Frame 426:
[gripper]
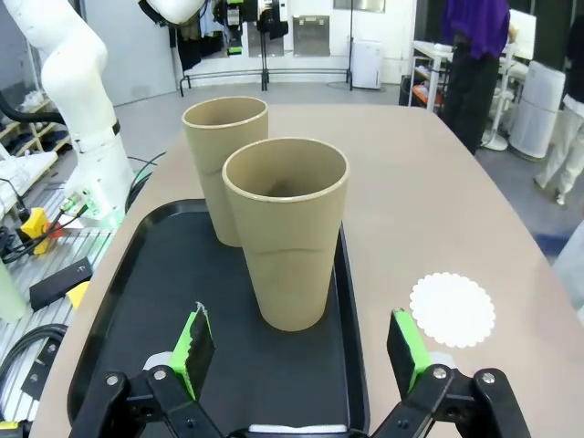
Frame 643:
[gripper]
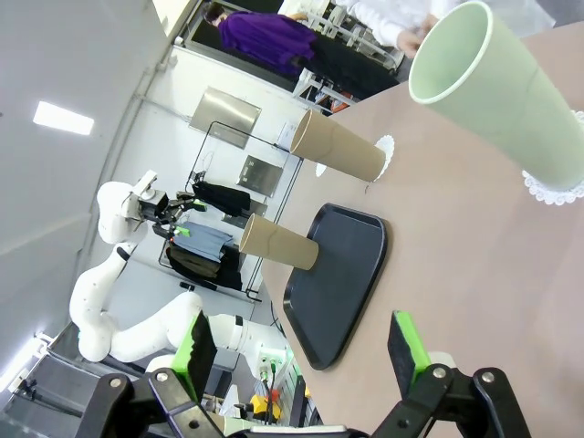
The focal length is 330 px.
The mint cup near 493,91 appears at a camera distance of sixteen centimetres.
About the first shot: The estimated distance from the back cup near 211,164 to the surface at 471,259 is thirty-two centimetres.
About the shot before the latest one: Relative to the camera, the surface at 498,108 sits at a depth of two hundred twenty-nine centimetres.
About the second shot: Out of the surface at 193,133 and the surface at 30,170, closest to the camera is the surface at 30,170.
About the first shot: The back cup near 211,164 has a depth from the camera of thirty-one centimetres.
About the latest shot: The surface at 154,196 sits eighty-two centimetres from the camera.
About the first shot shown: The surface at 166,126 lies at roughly two hundred eighty-three centimetres from the camera.
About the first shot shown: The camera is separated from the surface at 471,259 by thirty-six centimetres.
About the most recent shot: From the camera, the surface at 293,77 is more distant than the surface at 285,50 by two hundred six centimetres.
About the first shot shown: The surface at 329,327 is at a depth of thirty centimetres.
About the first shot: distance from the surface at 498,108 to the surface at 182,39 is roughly three hundred twenty-six centimetres
